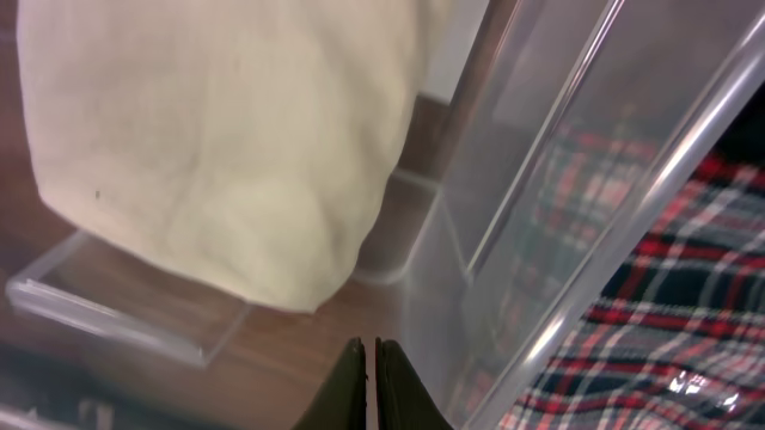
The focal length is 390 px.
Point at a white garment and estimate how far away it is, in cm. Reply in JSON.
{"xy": [219, 109], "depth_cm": 15.4}
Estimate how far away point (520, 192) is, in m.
0.207
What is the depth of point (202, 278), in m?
0.179
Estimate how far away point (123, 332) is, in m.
0.162
